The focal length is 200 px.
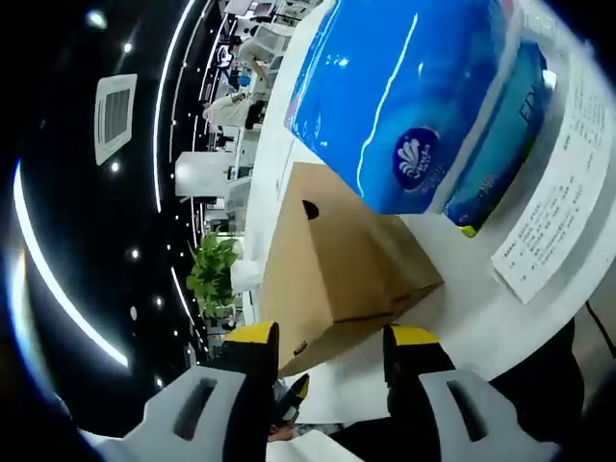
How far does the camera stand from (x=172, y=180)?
412.9cm

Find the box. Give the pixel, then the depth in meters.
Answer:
(337, 260), 0.121 meters

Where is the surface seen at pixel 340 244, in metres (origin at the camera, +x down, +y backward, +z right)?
(0.006, -0.130, 0.011)

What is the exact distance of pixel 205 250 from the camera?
732 mm

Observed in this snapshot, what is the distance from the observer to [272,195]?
0.630 meters

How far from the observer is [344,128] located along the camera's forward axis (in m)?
0.063

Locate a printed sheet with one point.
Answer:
[552,221]

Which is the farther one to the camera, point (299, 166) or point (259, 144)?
point (259, 144)

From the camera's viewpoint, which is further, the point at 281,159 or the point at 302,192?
the point at 281,159

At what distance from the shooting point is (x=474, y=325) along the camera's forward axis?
4.50 inches

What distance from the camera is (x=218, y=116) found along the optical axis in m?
1.960

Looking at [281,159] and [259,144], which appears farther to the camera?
[259,144]

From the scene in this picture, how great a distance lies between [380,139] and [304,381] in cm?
35.5

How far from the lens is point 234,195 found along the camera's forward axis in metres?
1.207

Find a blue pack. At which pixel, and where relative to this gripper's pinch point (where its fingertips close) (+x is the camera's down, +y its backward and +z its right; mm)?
(423, 106), offset (-91, 85, 16)

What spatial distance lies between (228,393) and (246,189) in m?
1.306

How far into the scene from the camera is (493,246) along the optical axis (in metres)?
0.107

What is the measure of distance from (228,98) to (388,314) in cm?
275.6

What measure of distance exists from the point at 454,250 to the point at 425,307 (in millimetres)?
59

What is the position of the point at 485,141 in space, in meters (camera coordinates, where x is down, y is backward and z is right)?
(-0.042, -0.061, 0.072)
